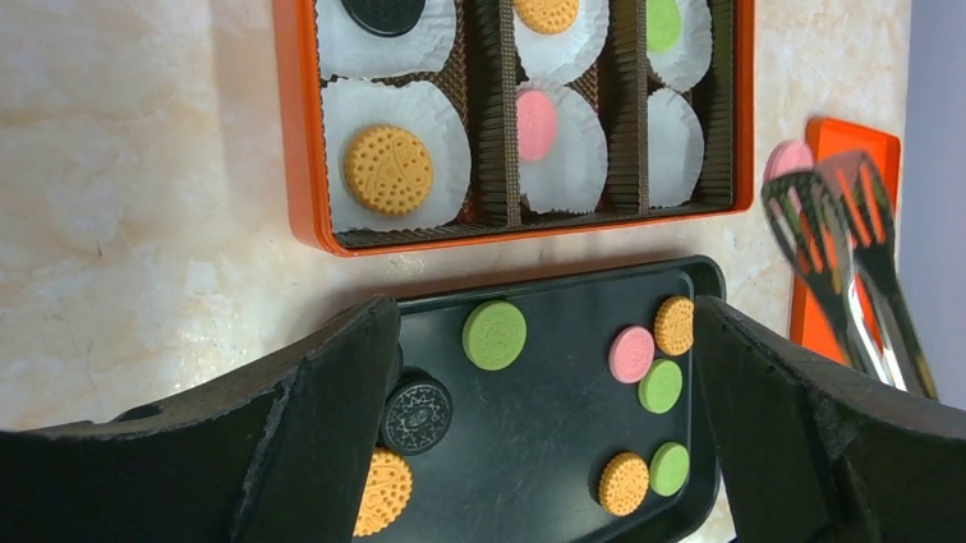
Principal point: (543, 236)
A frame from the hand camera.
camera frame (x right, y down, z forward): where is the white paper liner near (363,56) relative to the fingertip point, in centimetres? -9.5, -11.4, 14.2
